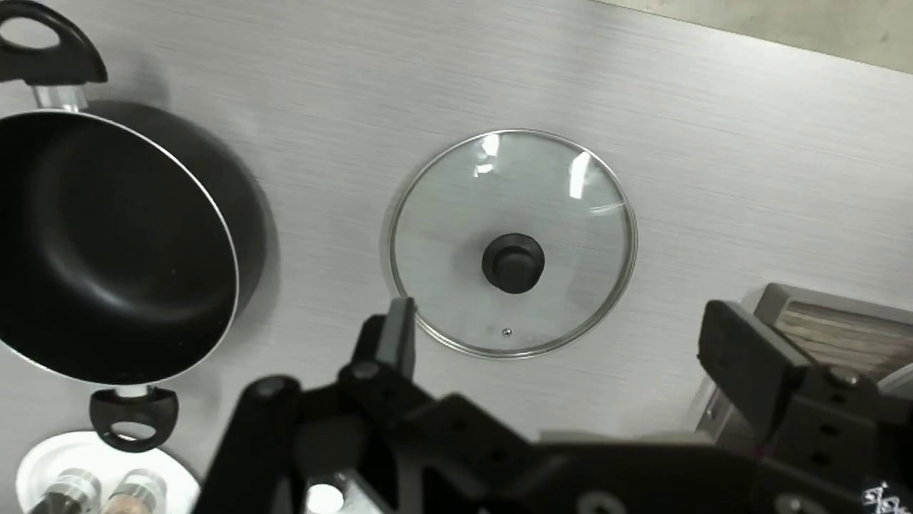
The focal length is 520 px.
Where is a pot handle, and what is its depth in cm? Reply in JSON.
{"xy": [150, 409], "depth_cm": 50.6}
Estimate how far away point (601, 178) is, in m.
0.508
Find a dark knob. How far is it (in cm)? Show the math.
Pixel: (511, 258)
Edge pixels: (486, 248), (540, 275)
Apparent size = √((540 − 486)² + (275 − 248)²) = 60 px
True size ≈ 5.7 cm
Depth = focal length × true size ÷ apparent size = 520 × 5.7 ÷ 60 = 49.4 cm
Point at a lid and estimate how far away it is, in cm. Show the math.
Pixel: (515, 227)
Edge pixels: (449, 148), (575, 338)
Apparent size = √((575 − 449)² + (338 − 148)²) = 228 px
True size ≈ 24.7 cm
Depth = focal length × true size ÷ apparent size = 520 × 24.7 ÷ 228 = 56.3 cm
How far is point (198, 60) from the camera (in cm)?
46.6
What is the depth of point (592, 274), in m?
0.547
